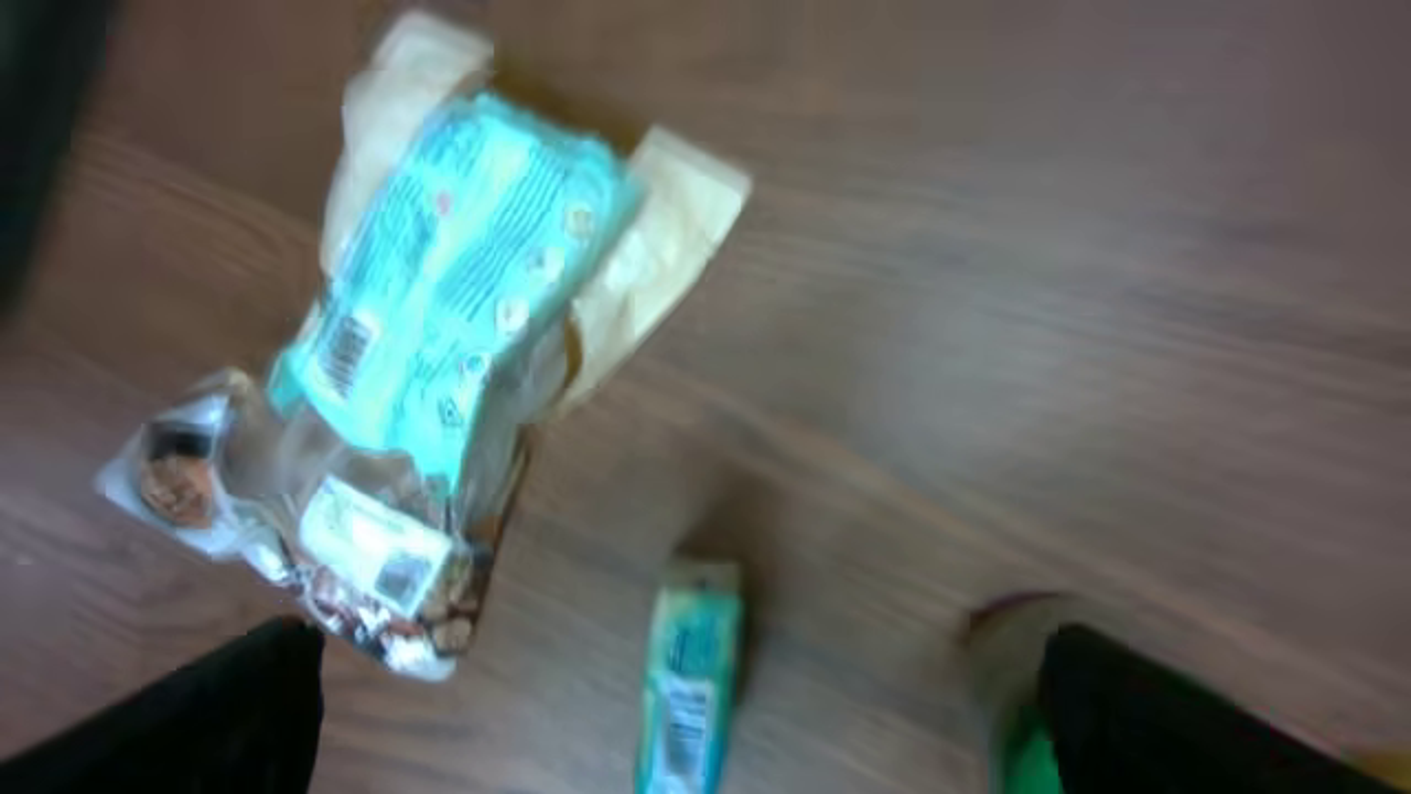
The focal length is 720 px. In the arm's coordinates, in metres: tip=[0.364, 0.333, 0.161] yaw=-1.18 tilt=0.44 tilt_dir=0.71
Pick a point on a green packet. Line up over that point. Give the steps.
Green packet: at (693, 642)
Spot straight below the gripper: (770, 485)
Gap right in the picture: about -0.020 m
Gap up in the picture: about -0.041 m
Picture right, in the arm's axes = (cos(yaw), sin(yaw)) = (cos(-1.18), sin(-1.18)) = (0.381, -0.925)
Picture up, in the arm's axes = (-sin(yaw), cos(yaw)) = (0.925, 0.381)
Move = gap right * picture right + gap up * picture up = -0.020 * (0.381, -0.925) + (-0.041) * (0.925, 0.381) = (-0.046, 0.003) m
Target = tip + move = (0.364, 0.333) + (-0.046, 0.003) = (0.318, 0.336) m
Distance to move = sqrt((-0.046)^2 + 0.003^2) = 0.046 m
Lined up to begin with (within 0.02 m)? 0.046 >= 0.02, so no
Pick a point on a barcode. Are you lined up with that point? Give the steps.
Barcode: at (349, 340)
Spot straight below the gripper: (770, 485)
Gap right in the picture: about -0.129 m
Gap up in the picture: about 0.050 m
Picture right, in the arm's axes = (cos(yaw), sin(yaw)) = (cos(-1.18), sin(-1.18)) = (0.381, -0.925)
Picture up, in the arm's axes = (-sin(yaw), cos(yaw)) = (0.925, 0.381)
Move = gap right * picture right + gap up * picture up = -0.129 * (0.381, -0.925) + 0.050 * (0.925, 0.381) = (-0.003, 0.138) m
Target = tip + move = (0.364, 0.333) + (-0.003, 0.138) = (0.361, 0.471) m
Distance to move = sqrt((-0.003)^2 + 0.138^2) = 0.138 m
Lined up (within 0.02 m)? 0.138 >= 0.02, so no
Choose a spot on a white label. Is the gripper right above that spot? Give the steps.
White label: at (384, 552)
Spot straight below the gripper: (770, 485)
Gap right in the picture: about -0.133 m
Gap up in the picture: about -0.023 m
Picture right, in the arm's axes = (cos(yaw), sin(yaw)) = (cos(-1.18), sin(-1.18)) = (0.381, -0.925)
Picture up, in the arm's axes = (-sin(yaw), cos(yaw)) = (0.925, 0.381)
Move = gap right * picture right + gap up * picture up = -0.133 * (0.381, -0.925) + (-0.023) * (0.925, 0.381) = (-0.072, 0.114) m
Target = tip + move = (0.364, 0.333) + (-0.072, 0.114) = (0.292, 0.447) m
Distance to move = sqrt((-0.072)^2 + 0.114^2) = 0.135 m
Lined up (within 0.02 m)? 0.135 >= 0.02, so no
